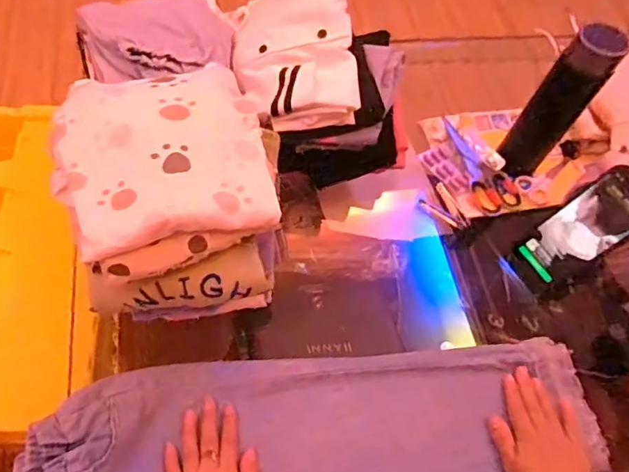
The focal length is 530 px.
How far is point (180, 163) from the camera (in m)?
0.455
